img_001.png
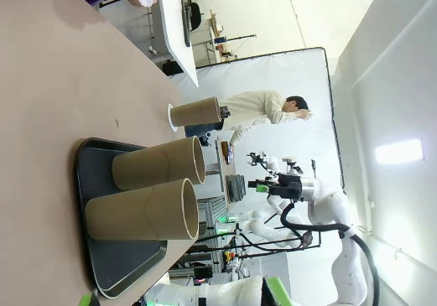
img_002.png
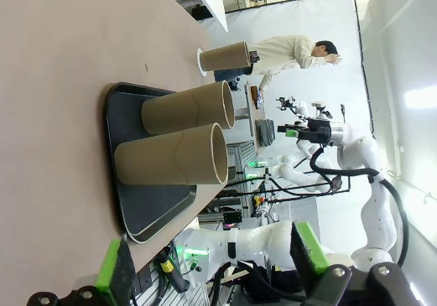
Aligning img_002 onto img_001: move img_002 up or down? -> Down.
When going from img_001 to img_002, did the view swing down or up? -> Down.
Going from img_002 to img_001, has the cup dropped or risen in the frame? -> Dropped.
